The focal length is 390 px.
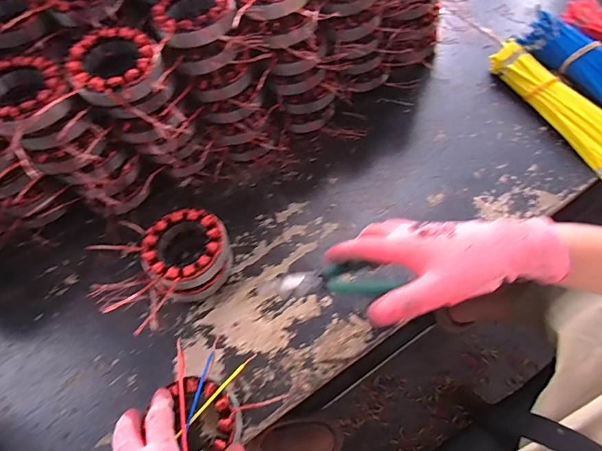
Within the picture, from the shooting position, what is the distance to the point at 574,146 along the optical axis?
48.5 centimetres

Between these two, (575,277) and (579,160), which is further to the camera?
(579,160)

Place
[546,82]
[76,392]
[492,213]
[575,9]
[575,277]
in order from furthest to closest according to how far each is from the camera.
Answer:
[575,9] > [546,82] > [492,213] > [76,392] > [575,277]

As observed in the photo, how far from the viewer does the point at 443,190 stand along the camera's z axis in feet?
1.59

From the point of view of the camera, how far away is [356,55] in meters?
0.52

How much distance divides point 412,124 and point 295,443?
539 millimetres

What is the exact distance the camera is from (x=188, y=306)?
0.45 metres

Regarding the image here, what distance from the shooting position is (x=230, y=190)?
52.1 cm

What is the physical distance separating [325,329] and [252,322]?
79 mm

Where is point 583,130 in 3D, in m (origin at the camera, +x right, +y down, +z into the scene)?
(0.348, -0.118, 0.479)

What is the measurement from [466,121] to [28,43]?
0.54 meters

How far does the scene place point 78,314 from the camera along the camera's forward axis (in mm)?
447

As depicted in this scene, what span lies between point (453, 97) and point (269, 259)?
13.76 inches

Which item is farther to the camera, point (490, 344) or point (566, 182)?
point (490, 344)

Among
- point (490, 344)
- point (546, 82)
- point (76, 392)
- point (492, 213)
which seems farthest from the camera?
point (490, 344)

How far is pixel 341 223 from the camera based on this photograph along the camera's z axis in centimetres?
48.1

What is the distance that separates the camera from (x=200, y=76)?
0.45 metres

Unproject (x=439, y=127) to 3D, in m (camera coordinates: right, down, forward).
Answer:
(0.188, -0.133, 0.530)

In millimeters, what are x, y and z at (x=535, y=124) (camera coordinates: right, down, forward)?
(310, -134, 514)

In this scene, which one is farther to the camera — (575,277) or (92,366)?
(92,366)

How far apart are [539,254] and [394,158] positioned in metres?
0.27

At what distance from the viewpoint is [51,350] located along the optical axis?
1.422ft

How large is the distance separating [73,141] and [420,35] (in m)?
0.46
